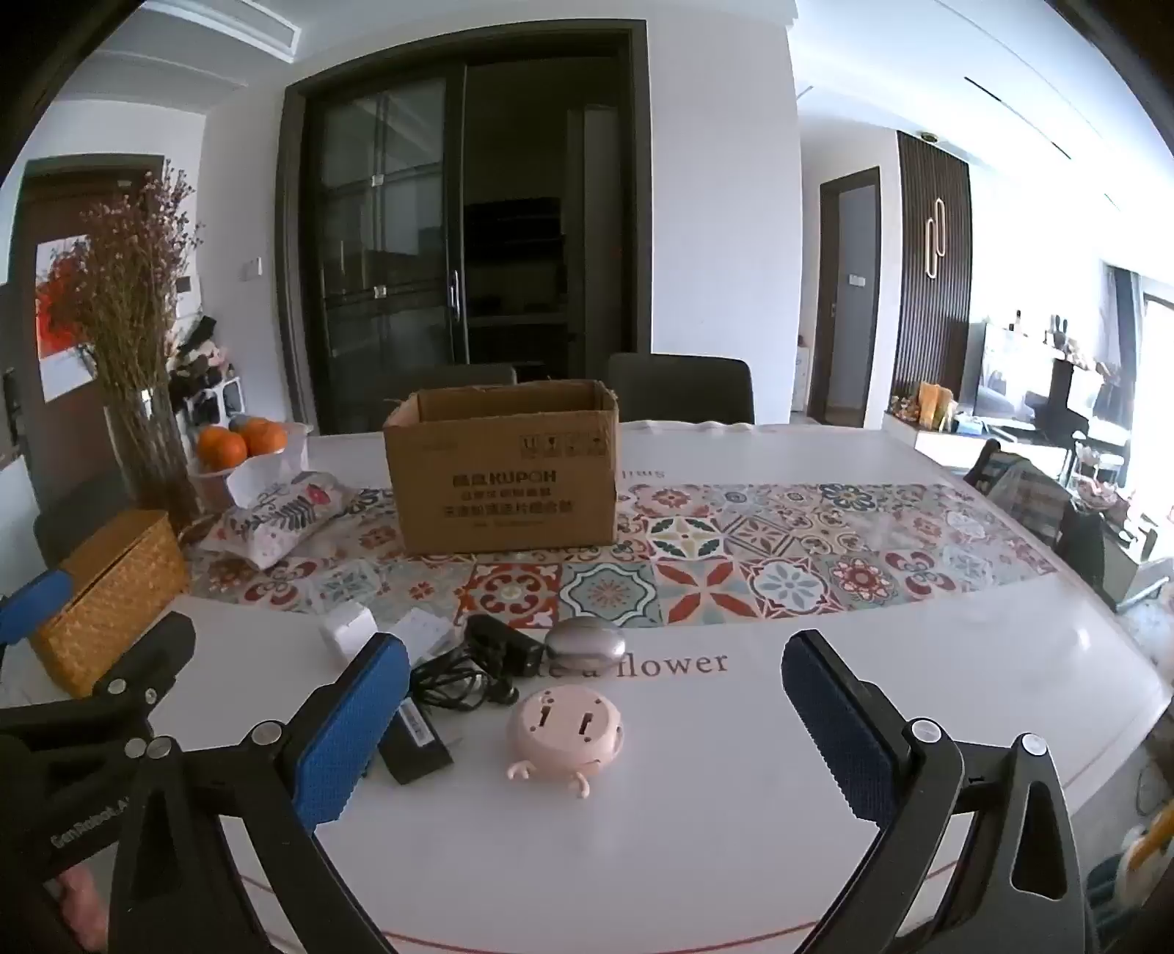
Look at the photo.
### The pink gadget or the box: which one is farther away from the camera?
the box

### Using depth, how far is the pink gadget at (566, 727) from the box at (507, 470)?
~0.252m

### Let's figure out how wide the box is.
~0.226m

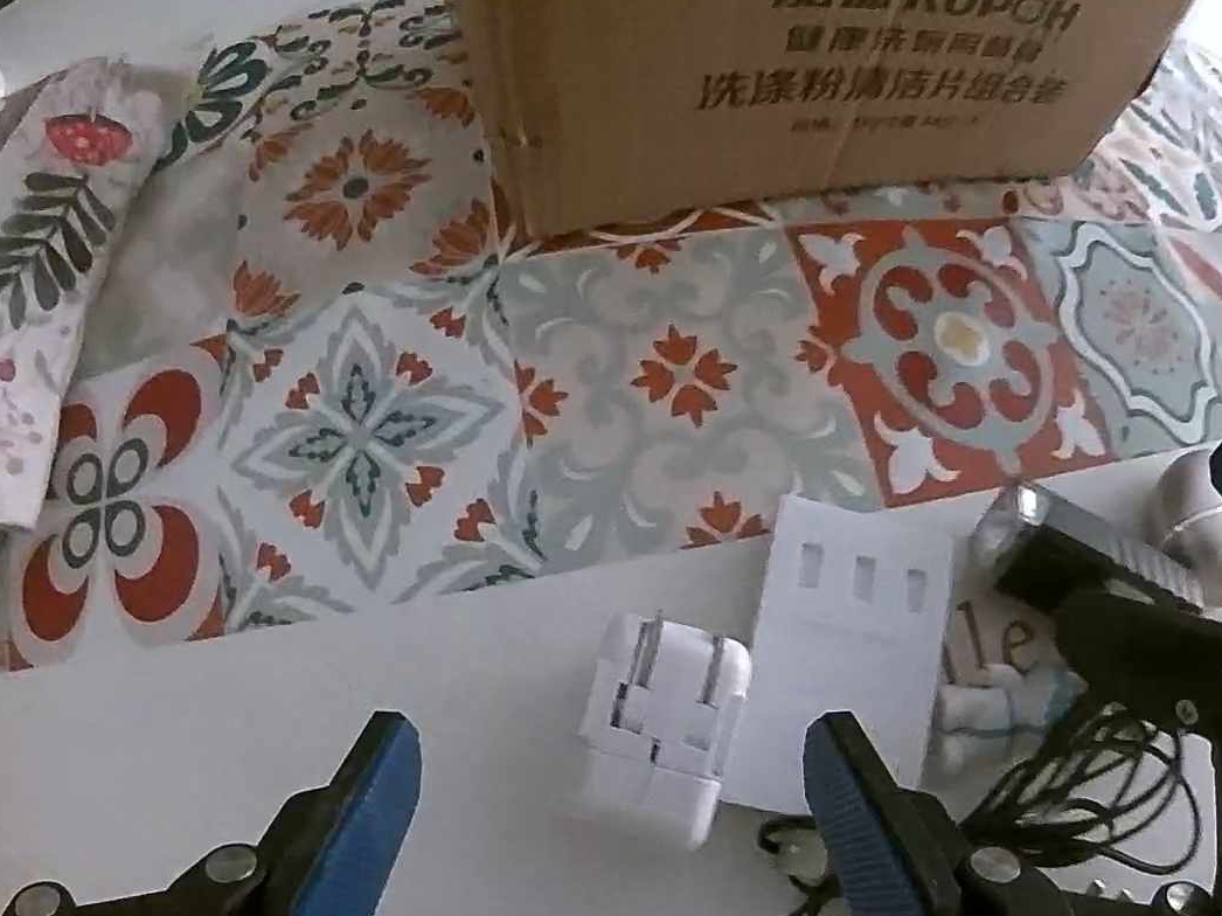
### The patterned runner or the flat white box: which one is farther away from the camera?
the patterned runner

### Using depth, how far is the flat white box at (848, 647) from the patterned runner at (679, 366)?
~0.091m

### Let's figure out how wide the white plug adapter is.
~0.028m

